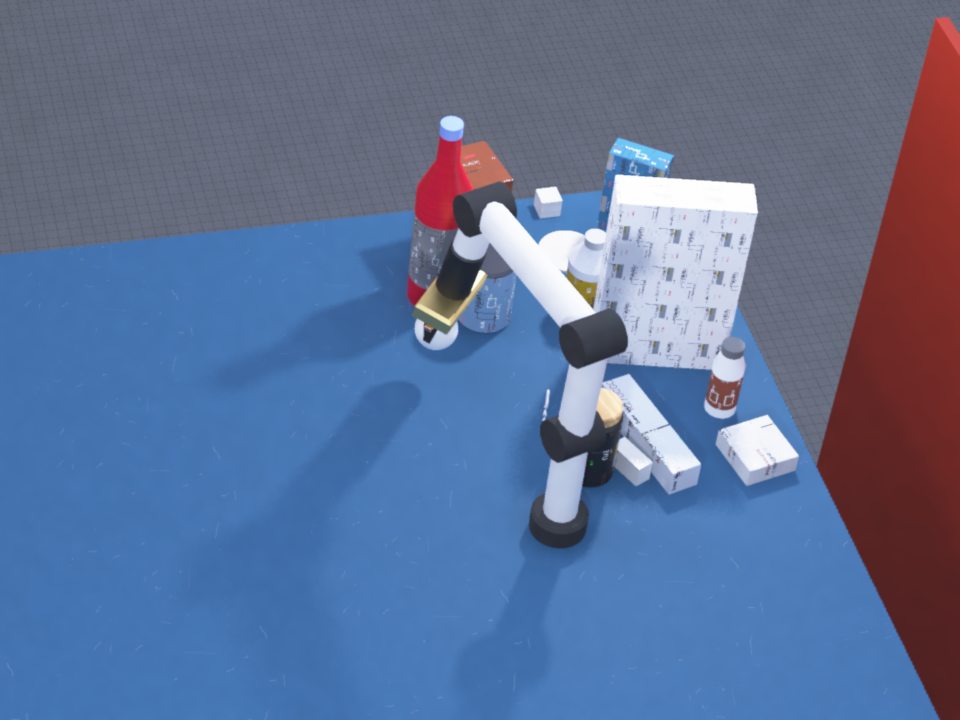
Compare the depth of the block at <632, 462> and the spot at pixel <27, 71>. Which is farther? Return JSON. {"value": "spot at pixel <27, 71>"}
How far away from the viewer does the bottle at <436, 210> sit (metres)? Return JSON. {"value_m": 3.31}
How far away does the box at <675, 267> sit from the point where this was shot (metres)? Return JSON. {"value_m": 3.27}
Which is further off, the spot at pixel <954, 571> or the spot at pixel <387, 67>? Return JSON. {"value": "spot at pixel <387, 67>"}
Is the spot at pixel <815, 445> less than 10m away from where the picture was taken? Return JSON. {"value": true}
